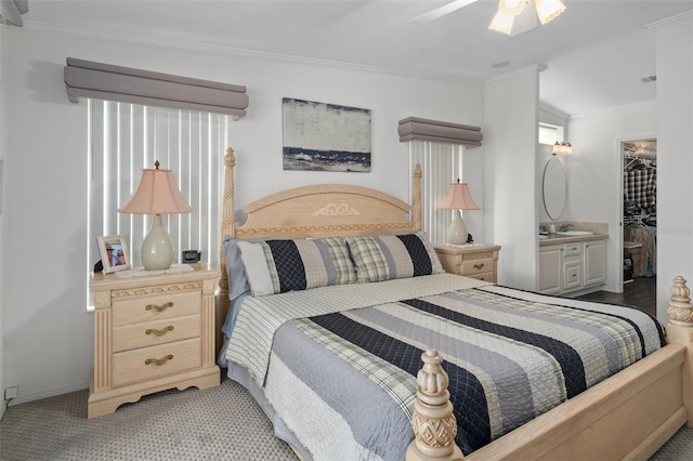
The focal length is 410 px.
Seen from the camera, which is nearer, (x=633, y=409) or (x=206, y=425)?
(x=633, y=409)

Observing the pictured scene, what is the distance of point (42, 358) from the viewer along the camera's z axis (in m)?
2.58

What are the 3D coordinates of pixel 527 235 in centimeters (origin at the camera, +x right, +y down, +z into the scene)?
(181, 5, 404)

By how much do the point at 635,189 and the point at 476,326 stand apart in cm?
651

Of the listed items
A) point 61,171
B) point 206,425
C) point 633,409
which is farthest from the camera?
point 61,171

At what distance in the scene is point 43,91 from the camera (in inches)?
101

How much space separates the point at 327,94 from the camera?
139 inches

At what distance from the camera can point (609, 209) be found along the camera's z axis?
5.30 metres

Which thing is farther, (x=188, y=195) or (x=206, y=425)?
(x=188, y=195)

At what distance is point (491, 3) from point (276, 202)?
204 cm

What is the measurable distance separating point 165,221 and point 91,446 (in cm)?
146

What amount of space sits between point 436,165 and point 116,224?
9.56 ft

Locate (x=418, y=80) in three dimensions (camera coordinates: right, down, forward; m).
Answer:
(0.71, -1.48, 3.99)

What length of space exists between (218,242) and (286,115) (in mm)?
1169

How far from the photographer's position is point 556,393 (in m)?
1.49

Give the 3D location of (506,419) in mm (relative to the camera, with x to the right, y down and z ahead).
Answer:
(530, 627, 1347)

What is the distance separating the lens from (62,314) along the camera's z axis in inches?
104

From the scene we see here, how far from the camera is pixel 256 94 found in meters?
3.21

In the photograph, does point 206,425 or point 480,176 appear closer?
point 206,425

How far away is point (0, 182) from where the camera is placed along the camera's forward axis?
91.0 inches

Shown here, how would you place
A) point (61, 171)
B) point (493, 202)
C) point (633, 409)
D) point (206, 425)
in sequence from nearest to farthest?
point (633, 409), point (206, 425), point (61, 171), point (493, 202)

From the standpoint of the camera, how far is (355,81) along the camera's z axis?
3.64m

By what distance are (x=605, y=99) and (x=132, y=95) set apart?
5.13 m
